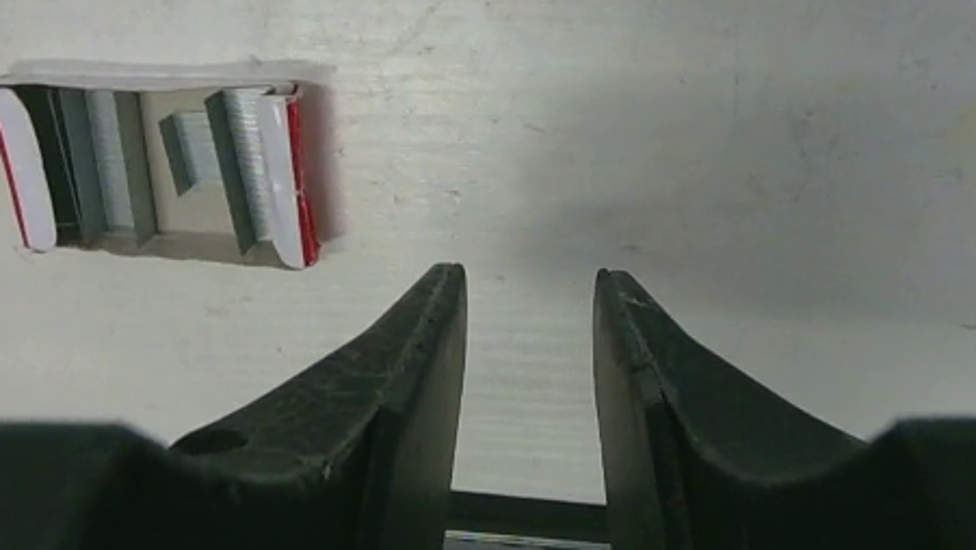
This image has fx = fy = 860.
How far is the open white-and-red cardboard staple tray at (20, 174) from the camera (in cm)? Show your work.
True size ≈ 7.0 cm
Opposite edges: (5, 165), (330, 165)
Size in pixels = 330 − 5 = 325 px
Depth = focal length × true size / size in pixels = 860 × 7.0 / 325 = 18.5 cm
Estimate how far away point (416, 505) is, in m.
0.090
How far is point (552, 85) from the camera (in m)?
0.167
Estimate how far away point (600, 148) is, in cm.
17.0
